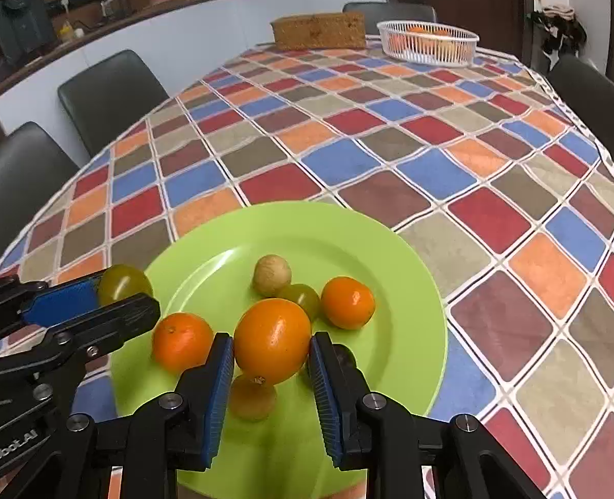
[request] Depth estimate for the point at column 414, row 286, please.
[reply] 19.8 cm
[request] At what distance from the camera does the point at column 122, row 413 appear?
[reply] 15.0 cm
[request] what depth is the point at column 519, row 245 at
[reply] 23.3 cm
[request] Which object lies further away from the lens, the point at column 332, row 435 or the point at column 223, row 479?
[reply] The point at column 223, row 479
[request] Please report the distance between the lens and the point at column 60, row 241.
[reply] 31.0 cm
[request] Could you check if the point at column 474, row 354 is closer to the camera than 43 cm? Yes or no?
[reply] Yes
